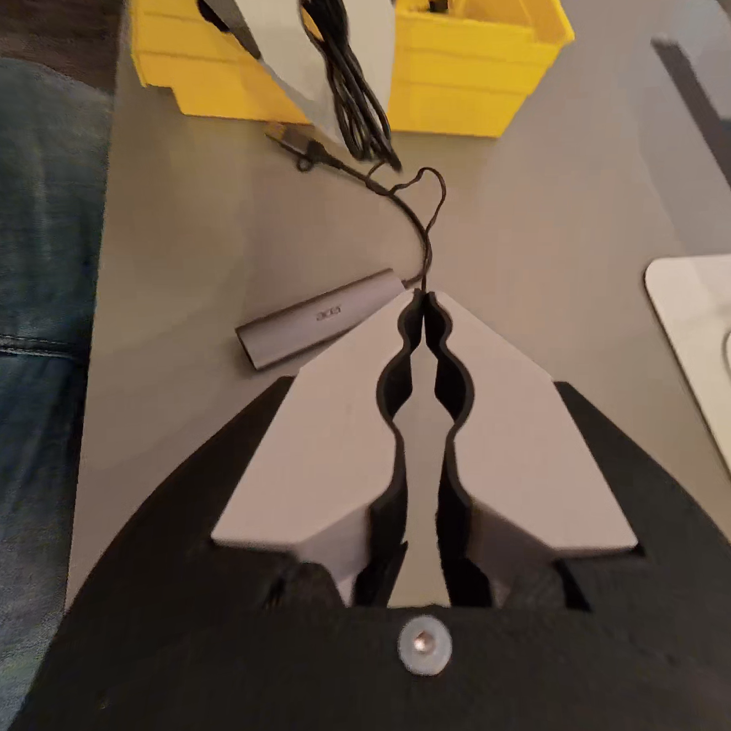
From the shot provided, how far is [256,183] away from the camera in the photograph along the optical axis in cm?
32.9

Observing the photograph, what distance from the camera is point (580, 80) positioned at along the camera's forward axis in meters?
0.443

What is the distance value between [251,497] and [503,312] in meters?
0.284

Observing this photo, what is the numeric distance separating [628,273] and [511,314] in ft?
0.425

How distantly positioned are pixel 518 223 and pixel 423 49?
14.8 centimetres

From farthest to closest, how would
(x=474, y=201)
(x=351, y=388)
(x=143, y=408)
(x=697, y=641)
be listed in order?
(x=474, y=201)
(x=143, y=408)
(x=351, y=388)
(x=697, y=641)

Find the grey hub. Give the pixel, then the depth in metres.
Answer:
(320, 319), 0.282 metres

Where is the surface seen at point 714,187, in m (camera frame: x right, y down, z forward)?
(0.372, -0.191, 0.417)

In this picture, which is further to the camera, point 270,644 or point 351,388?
point 351,388

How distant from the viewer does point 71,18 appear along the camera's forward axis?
49.18 inches

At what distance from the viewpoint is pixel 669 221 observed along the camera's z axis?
1.272 feet

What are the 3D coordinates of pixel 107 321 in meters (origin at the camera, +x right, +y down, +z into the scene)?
(-0.146, -0.027, 0.278)

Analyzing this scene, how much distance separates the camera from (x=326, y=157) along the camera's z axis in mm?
336

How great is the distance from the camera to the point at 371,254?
1.062 ft

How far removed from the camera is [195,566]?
0.066 meters

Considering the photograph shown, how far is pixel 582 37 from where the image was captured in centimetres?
47.2

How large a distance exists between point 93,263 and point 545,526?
1.146 ft
